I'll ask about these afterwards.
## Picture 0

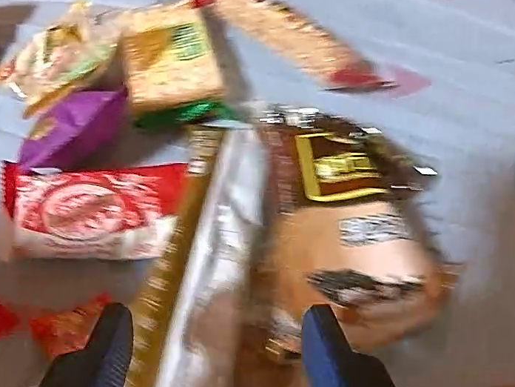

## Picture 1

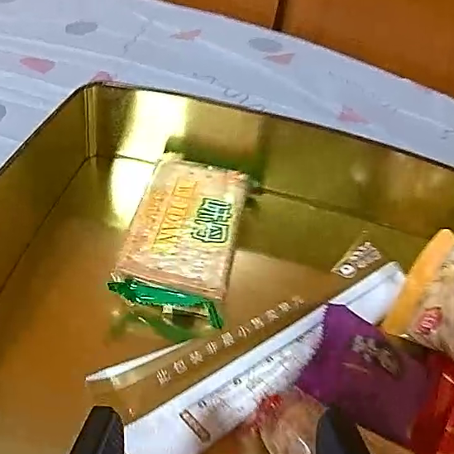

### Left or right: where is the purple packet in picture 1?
right

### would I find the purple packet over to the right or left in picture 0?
left

